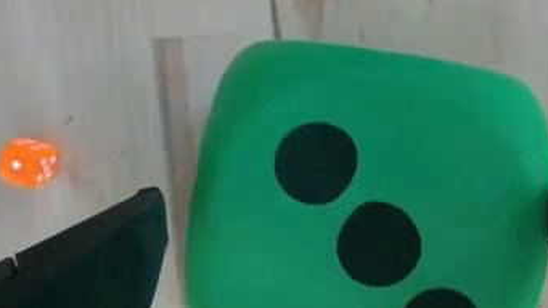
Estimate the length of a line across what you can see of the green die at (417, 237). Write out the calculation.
Real size ≈ 7.6 cm
Edge pixels: (191, 203), (547, 257)
Apparent size = √((547 − 191)² + (257 − 203)²) = 360 px
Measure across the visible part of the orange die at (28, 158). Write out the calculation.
Real size ≈ 1.7 cm
Edge pixels: (28, 138), (28, 186)
Apparent size = 186 − 138 = 48 px
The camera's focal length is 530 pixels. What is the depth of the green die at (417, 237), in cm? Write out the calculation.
Distance from the camera = focal length × real size / apparent size = 530 × 7.6 / 360 = 11.2 cm
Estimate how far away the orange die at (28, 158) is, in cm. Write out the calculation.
Distance from the camera = focal length × real size / apparent size = 530 × 1.7 / 48 = 18.8 cm
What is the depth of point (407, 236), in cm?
10.9
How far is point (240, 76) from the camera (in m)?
0.116
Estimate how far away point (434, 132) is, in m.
0.108
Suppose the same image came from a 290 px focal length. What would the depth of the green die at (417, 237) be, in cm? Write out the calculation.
Distance from the camera = focal length × real size / apparent size = 290 × 7.6 / 360 = 6.1 cm
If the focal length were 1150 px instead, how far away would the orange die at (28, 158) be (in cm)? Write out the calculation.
Distance from the camera = focal length × real size / apparent size = 1150 × 1.7 / 48 = 40.7 cm
